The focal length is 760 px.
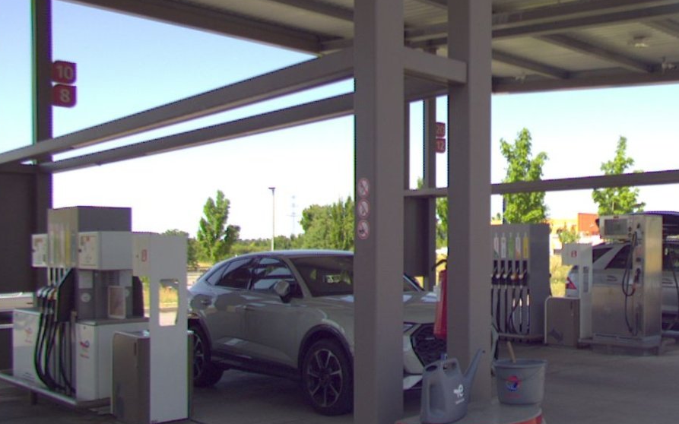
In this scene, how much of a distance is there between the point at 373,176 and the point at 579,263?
834cm

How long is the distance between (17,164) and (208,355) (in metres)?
3.09

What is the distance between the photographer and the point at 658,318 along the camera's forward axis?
10.4 meters

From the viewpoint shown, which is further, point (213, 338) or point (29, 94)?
point (29, 94)

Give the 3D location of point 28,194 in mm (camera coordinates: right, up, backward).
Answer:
(-4020, 211, -11005)

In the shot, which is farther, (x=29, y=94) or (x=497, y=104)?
(x=29, y=94)

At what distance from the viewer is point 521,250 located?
12.3m

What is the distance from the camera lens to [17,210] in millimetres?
10931

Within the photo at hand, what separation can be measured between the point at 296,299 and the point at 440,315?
3.27 meters

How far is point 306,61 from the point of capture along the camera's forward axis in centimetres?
455

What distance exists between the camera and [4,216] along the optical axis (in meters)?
10.8

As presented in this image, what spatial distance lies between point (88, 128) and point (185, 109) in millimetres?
1927

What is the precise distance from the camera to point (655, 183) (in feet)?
35.6

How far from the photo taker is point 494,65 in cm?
447

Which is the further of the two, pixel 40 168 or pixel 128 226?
pixel 40 168

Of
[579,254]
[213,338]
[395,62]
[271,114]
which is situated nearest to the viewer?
[395,62]

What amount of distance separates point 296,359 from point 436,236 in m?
8.03

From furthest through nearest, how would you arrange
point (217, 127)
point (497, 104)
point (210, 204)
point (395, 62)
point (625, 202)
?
point (210, 204) → point (625, 202) → point (217, 127) → point (497, 104) → point (395, 62)

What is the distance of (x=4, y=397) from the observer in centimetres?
913

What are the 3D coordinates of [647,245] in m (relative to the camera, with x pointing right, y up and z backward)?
(4.44, -0.45, -10.39)

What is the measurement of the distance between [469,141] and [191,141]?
3594 mm

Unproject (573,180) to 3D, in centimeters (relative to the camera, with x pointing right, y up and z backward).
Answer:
(359, 49, -1129)

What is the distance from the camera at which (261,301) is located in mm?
8132
